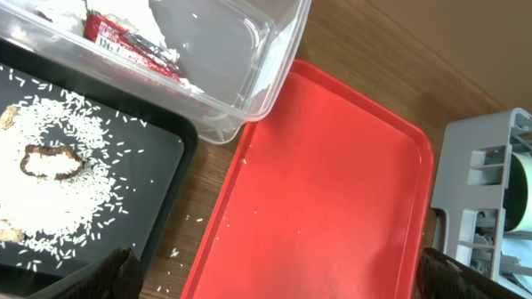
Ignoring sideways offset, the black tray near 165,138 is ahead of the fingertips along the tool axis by 0.22 m.
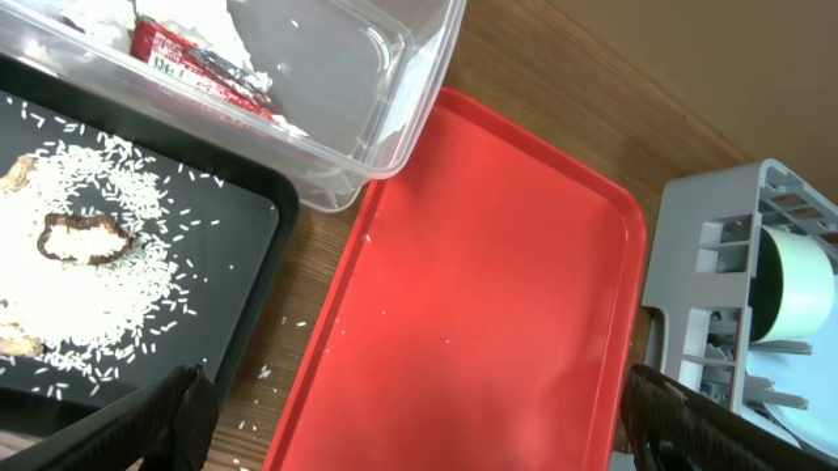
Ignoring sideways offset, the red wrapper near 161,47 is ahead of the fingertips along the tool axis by 0.23 m.
